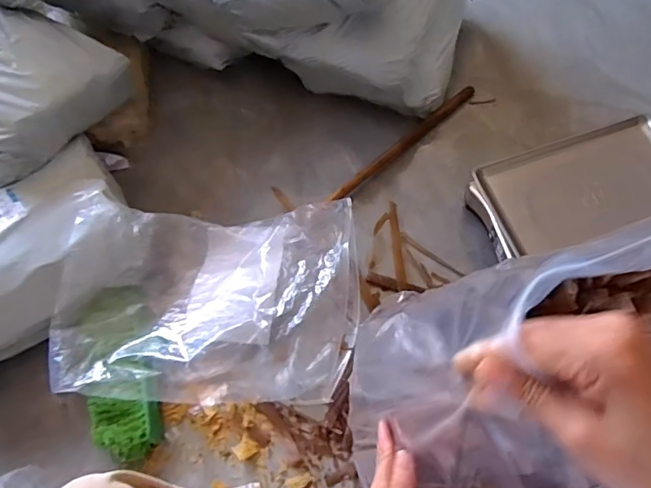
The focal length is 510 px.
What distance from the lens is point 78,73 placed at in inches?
36.10

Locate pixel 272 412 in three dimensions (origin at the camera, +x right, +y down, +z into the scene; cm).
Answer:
(-8.1, 26.0, 79.8)

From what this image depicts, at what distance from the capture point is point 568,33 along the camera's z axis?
43.20 inches

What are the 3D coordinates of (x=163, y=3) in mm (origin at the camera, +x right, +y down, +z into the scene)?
(-319, -476, 1037)

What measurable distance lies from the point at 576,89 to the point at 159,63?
0.897 metres

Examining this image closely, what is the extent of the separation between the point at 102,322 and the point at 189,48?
2.023 ft

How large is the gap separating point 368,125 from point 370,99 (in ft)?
0.171

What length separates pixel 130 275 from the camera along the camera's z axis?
864mm

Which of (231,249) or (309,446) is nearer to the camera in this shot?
(309,446)

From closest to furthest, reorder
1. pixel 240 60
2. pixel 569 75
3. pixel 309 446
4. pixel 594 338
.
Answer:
pixel 594 338
pixel 309 446
pixel 569 75
pixel 240 60

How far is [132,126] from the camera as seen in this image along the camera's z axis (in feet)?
3.521

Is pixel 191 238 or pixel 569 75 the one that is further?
pixel 569 75

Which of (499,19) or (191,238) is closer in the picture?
(191,238)

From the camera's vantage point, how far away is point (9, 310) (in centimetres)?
80.8

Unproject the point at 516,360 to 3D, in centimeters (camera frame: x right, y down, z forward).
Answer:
(9.1, 5.5, 23.4)

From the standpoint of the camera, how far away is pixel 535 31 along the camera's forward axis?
1108mm

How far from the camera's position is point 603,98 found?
970 mm

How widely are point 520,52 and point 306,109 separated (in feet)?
1.545

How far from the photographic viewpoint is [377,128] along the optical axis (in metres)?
1.007

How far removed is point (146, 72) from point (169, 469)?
0.820 metres

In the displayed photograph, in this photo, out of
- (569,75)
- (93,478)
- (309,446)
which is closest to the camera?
(93,478)

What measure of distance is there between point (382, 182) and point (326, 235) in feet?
0.677

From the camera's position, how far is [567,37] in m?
1.089
